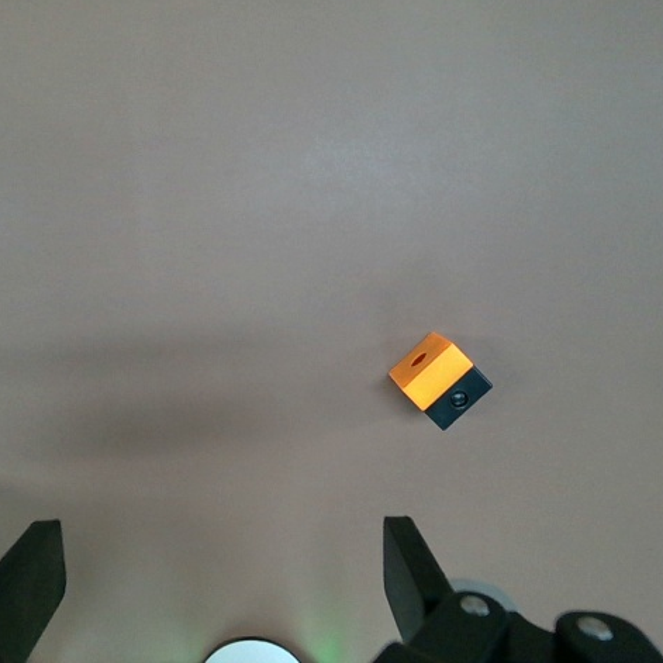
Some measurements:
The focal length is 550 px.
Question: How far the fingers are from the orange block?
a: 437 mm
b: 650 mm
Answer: a: 437 mm

